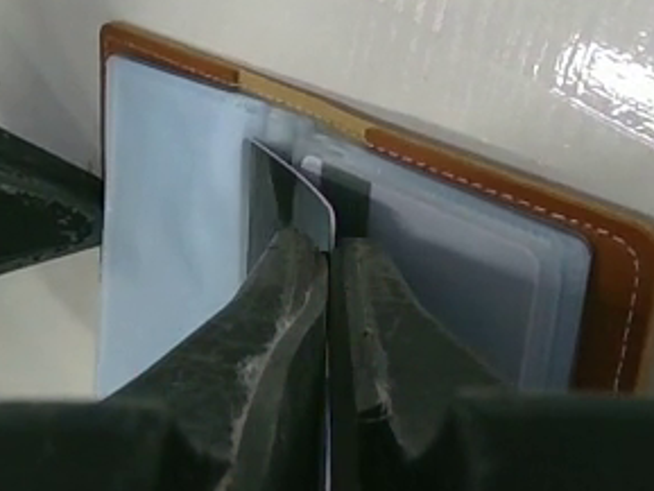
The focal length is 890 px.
Which is the more distant of the point at (345, 157) and the point at (618, 55)?

the point at (345, 157)

Give the depth of the point at (211, 394) relative to the camera.

8.0 centimetres

Say the depth of the point at (261, 281).

11.6 centimetres

What's the depth of the point at (557, 184) in this frame?

13.9 centimetres

Give the depth of the point at (539, 250) relative to the camera.

13.7 centimetres

Estimate how far from the lens the point at (225, 44) is.

19.1 centimetres

What is the direct line distance between the point at (557, 184) and the point at (211, 394)?

7.8 centimetres

